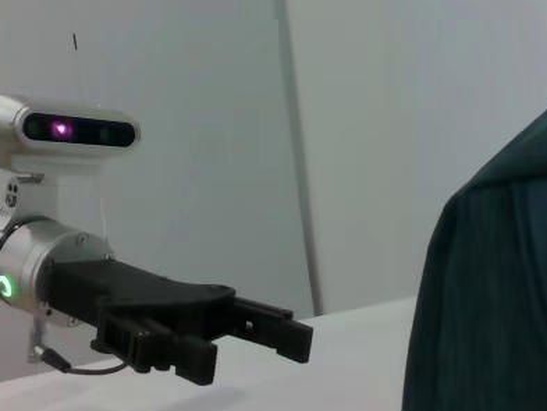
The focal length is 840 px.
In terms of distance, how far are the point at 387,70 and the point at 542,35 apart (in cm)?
34.5

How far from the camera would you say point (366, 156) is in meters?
1.262

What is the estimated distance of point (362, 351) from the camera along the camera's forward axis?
713 mm

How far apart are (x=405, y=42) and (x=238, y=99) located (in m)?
0.556

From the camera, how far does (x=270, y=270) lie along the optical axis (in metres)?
1.609

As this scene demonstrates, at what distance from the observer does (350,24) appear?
4.088ft

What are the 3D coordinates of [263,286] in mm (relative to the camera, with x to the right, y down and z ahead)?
(-18, 154, 1610)

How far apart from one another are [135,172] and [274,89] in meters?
0.301

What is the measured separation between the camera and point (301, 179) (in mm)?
1579

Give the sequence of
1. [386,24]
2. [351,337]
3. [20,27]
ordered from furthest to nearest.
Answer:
[20,27] > [386,24] > [351,337]

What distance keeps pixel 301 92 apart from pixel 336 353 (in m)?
0.855

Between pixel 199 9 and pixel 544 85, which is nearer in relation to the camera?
pixel 544 85

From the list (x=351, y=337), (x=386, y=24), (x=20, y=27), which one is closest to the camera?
(x=351, y=337)

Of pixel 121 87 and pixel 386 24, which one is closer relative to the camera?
pixel 386 24

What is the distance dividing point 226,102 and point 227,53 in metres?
0.090

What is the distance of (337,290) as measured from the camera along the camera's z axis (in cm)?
149.1

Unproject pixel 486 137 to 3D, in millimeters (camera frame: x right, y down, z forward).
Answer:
(236, -76, 928)

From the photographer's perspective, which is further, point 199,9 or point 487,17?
point 199,9

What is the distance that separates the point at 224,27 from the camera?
5.110 ft

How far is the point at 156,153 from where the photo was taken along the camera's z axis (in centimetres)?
156.0

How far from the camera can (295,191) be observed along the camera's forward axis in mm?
1605

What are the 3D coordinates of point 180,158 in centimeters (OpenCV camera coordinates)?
(-17.4, -8.8, 156.7)

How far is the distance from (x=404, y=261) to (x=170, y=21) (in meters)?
0.661
